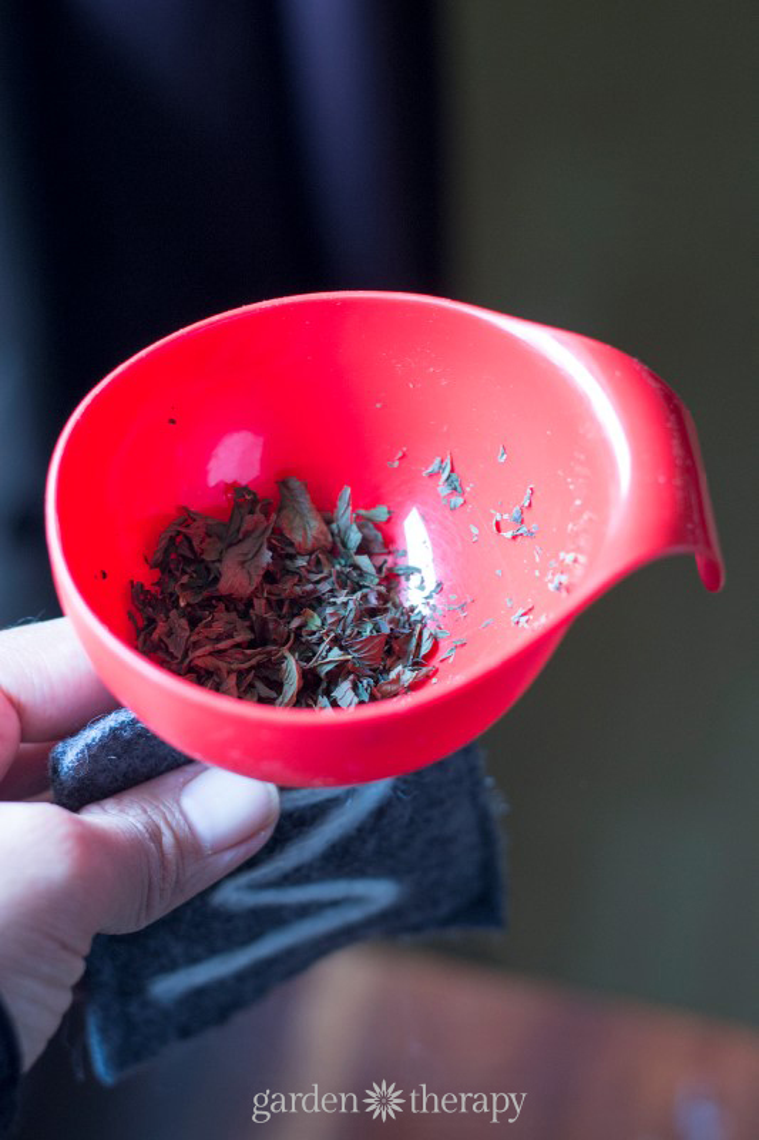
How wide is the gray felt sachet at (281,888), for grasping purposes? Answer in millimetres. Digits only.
62
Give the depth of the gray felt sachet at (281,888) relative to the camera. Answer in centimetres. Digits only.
31.7
